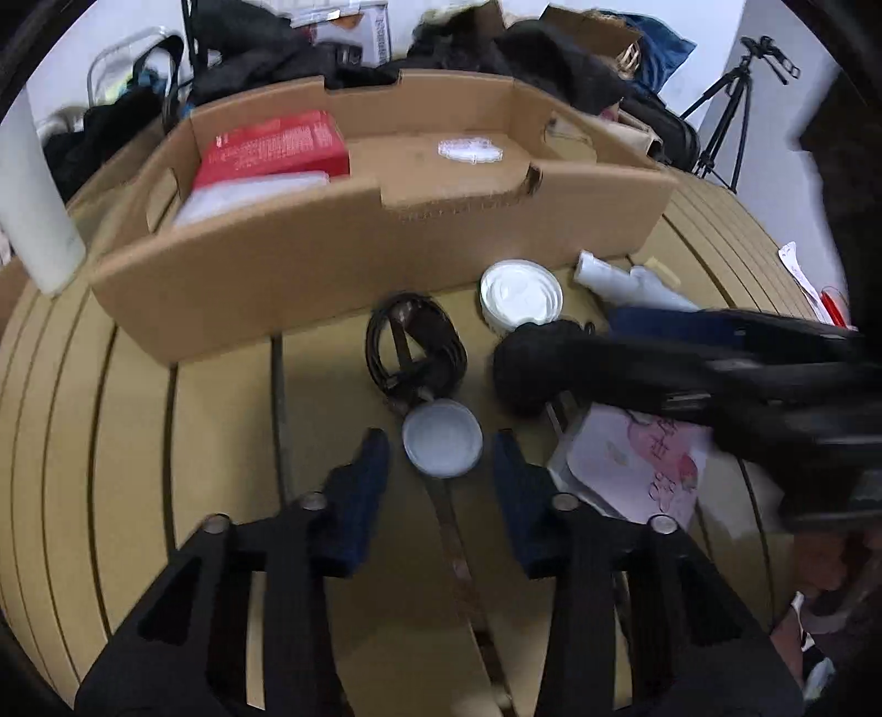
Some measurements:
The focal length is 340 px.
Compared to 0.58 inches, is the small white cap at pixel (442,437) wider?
Yes
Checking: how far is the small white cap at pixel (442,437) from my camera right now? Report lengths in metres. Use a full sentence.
The small white cap at pixel (442,437) has a depth from the camera of 0.12 metres.
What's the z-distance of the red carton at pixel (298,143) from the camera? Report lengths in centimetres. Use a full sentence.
From the viewpoint of this photo, the red carton at pixel (298,143) is 18 centimetres away.
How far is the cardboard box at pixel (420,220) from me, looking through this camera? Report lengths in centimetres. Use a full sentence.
The z-distance from the camera to the cardboard box at pixel (420,220) is 13 centimetres.
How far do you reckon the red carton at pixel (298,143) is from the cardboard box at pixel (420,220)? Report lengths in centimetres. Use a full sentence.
Measured in 3D, the distance from the red carton at pixel (298,143) to the cardboard box at pixel (420,220) is 14 centimetres.
